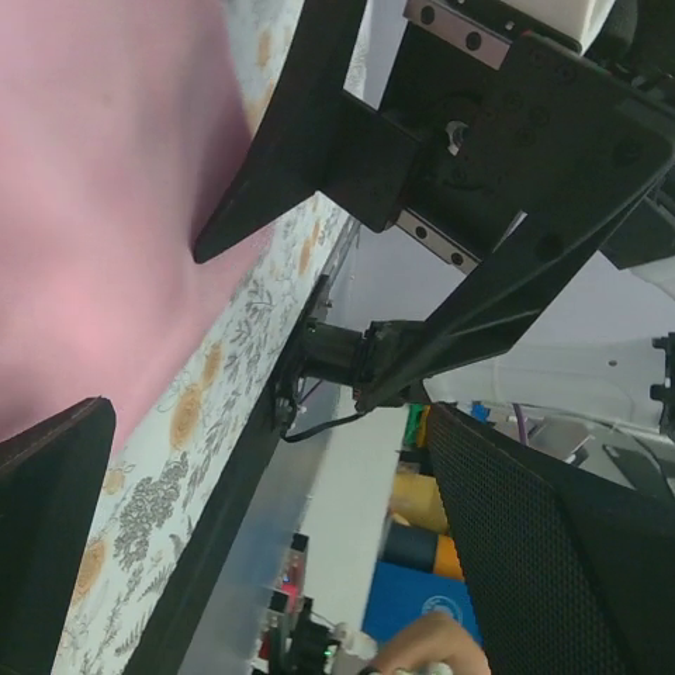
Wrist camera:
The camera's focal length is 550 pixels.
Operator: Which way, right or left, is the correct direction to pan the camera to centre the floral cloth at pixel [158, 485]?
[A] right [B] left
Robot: [B] left
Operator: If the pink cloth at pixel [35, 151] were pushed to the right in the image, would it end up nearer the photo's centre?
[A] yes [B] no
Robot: [A] yes
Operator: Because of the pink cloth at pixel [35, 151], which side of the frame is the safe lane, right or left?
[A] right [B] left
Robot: [A] right
